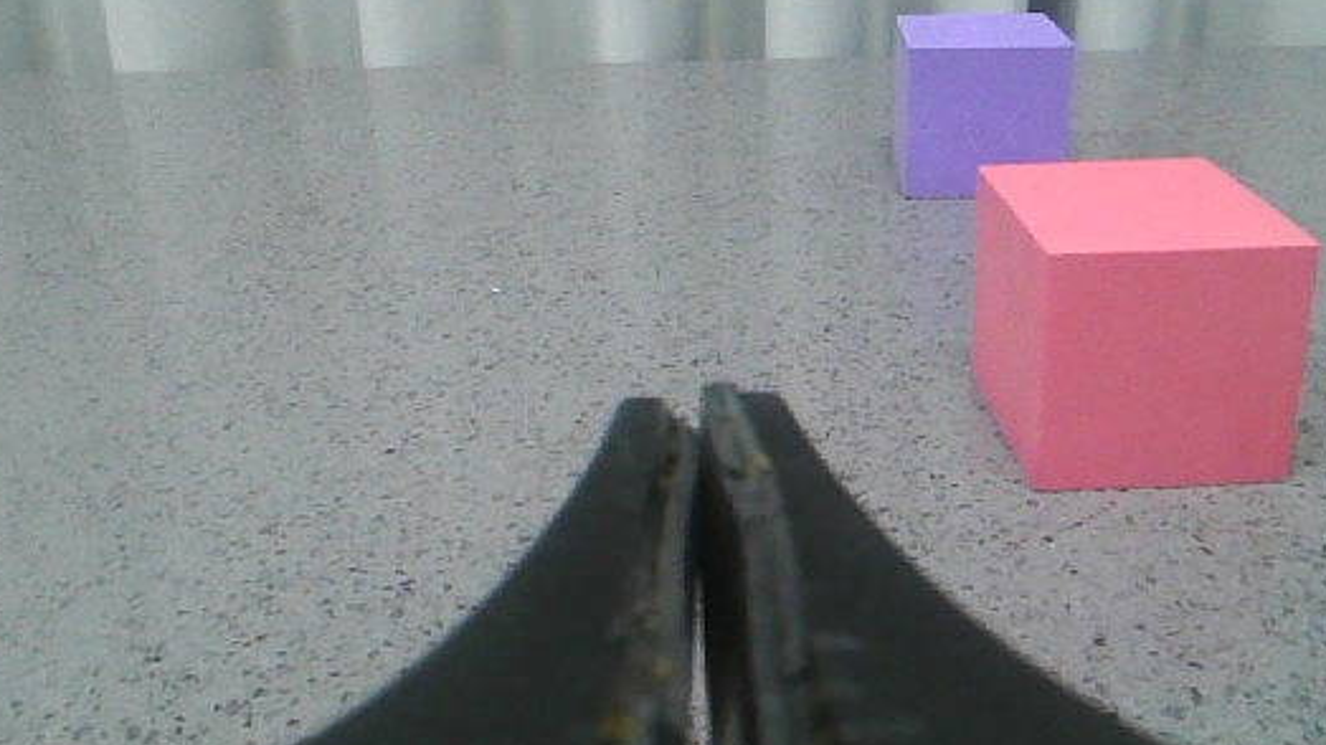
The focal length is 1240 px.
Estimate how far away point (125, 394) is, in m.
0.349
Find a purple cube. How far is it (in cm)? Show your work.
Position in the image: (979, 102)
Edges: (898, 105), (1071, 105)
Apparent size = 1071 − 898 = 173 px
Actual size ≈ 6.3 cm
Depth = focal length × actual size ÷ apparent size = 1240 × 6.3 ÷ 173 = 45.2 cm
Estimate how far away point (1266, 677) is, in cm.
23.2
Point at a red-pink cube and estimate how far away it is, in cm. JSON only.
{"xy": [1144, 315], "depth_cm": 27.6}
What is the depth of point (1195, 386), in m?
0.282
